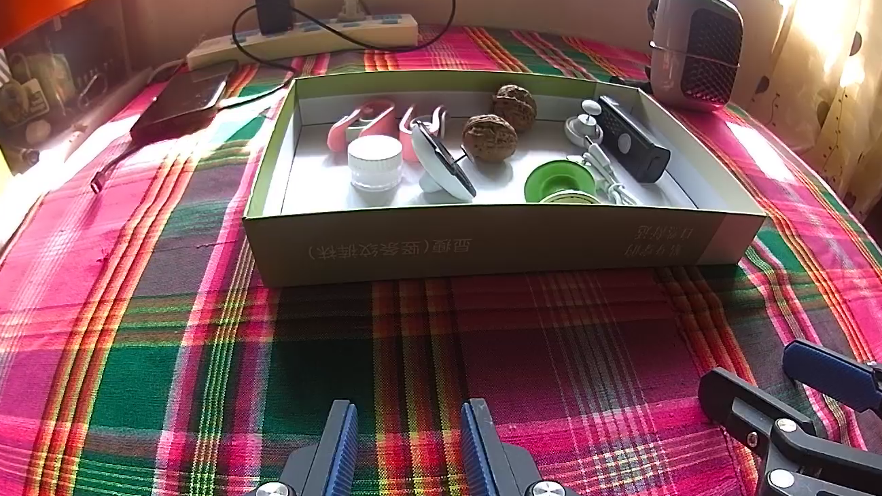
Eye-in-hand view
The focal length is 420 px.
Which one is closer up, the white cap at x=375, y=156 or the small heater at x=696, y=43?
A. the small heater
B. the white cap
B
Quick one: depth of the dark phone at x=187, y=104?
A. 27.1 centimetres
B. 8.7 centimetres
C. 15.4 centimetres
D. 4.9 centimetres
A
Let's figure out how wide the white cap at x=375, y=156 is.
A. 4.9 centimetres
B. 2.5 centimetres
B
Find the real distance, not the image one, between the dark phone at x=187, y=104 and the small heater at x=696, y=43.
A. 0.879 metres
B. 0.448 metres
B
